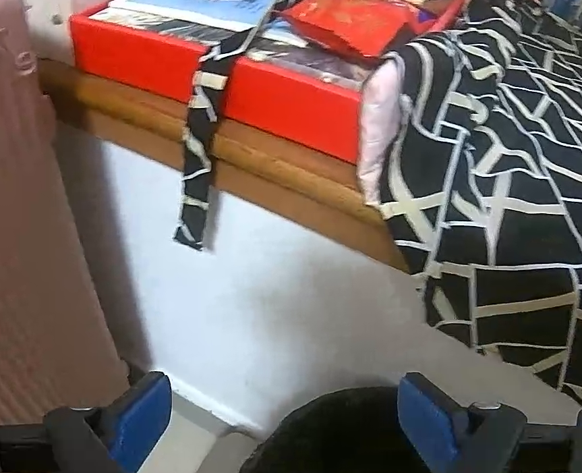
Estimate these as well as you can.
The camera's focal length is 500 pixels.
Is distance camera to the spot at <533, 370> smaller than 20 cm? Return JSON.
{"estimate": false}
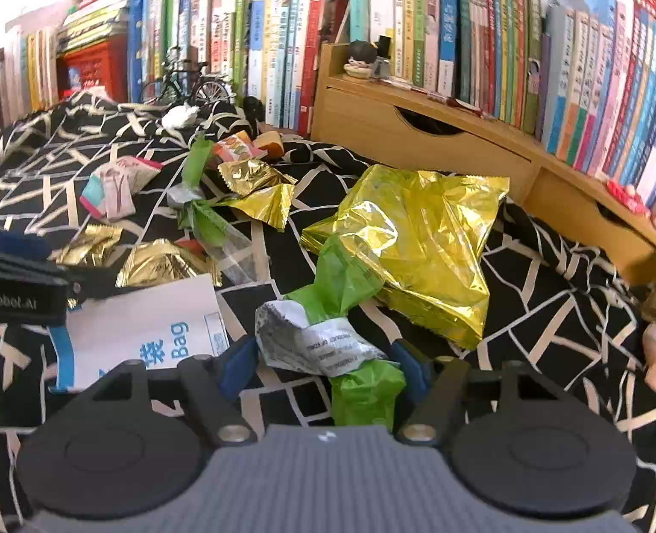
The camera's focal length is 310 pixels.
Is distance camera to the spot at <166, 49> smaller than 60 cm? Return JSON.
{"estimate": true}
